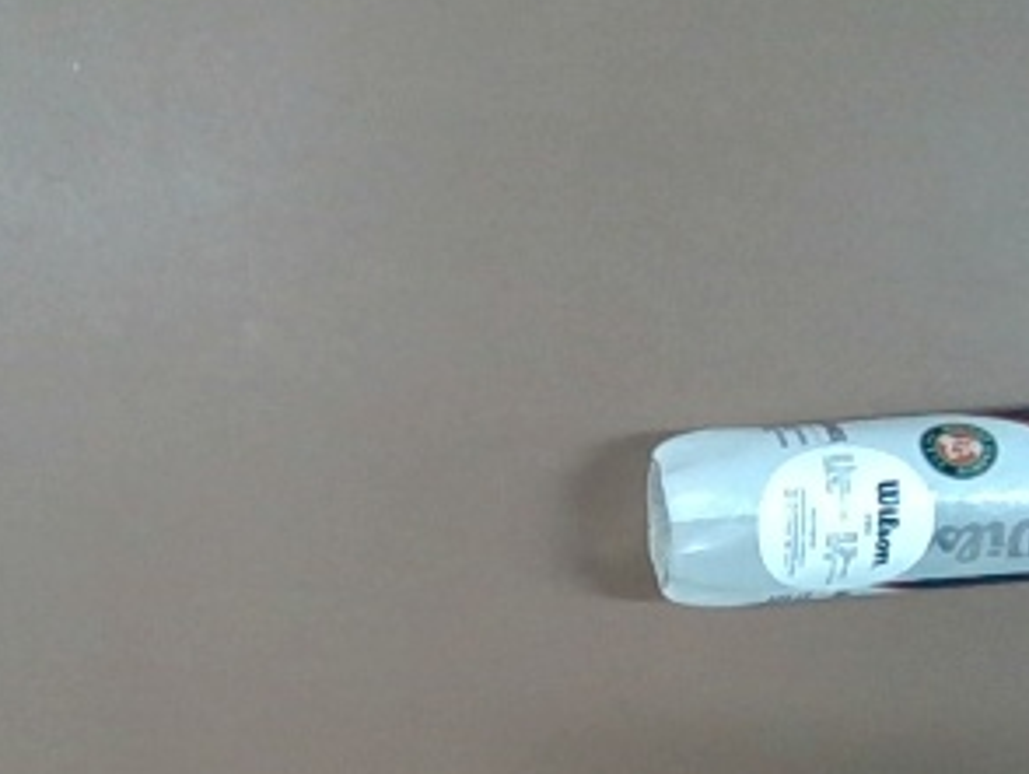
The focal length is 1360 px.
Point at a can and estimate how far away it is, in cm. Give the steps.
Location: (813, 509)
Edge pixels: (922, 413), (935, 588)
Size in pixels = sqrt((935 - 922)^2 + (588 - 413)^2) = 175 px
Physical size: about 7.2 cm
Distance from the camera = focal length * physical size / size in pixels = 1360 * 7.2 / 175 = 56.0 cm
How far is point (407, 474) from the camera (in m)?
0.624
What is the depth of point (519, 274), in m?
0.606
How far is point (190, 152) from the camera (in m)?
0.604
